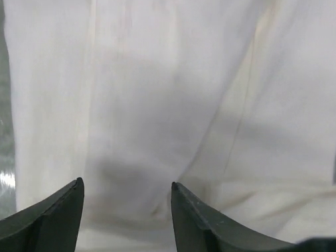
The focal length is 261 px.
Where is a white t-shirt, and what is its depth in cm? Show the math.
Location: (158, 95)
Edge pixels: (15, 154), (335, 154)
Apparent size = 335 - 15 = 320 px
True size ~ 24.3 cm
Distance from the camera = focal length * true size / apparent size = 261 * 24.3 / 320 = 19.8 cm
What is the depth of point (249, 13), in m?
0.181
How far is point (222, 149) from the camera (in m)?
0.194
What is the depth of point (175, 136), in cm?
19.1
